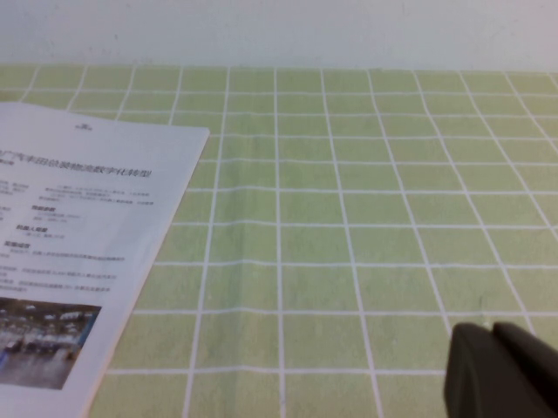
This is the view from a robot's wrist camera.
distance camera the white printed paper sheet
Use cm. 39
